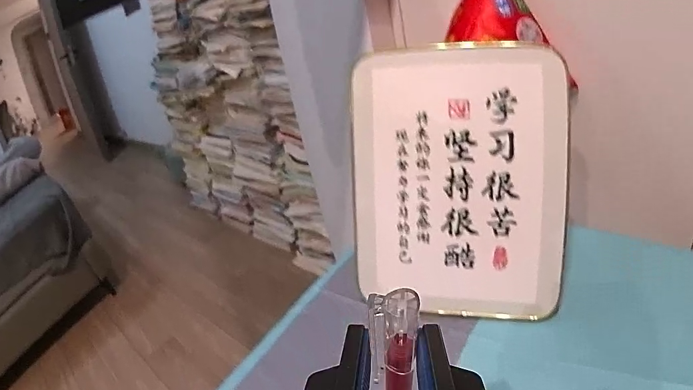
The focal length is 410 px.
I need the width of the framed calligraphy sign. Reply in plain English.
The true width of the framed calligraphy sign is 18.8 cm.

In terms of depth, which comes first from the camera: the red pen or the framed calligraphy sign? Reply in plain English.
Between the red pen and the framed calligraphy sign, the one closer to the camera is the red pen.

